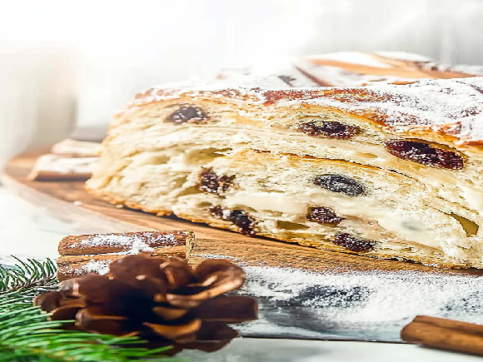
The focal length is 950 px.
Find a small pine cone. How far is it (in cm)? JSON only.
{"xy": [156, 302], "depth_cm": 19.1}
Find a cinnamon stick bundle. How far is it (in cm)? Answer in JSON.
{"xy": [116, 249], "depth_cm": 22.3}
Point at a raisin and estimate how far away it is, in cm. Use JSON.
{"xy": [425, 154], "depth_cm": 23.0}
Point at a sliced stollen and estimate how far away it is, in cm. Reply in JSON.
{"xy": [382, 173], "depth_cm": 24.0}
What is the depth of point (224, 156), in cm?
26.2
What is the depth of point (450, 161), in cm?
22.7
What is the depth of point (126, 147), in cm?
27.4
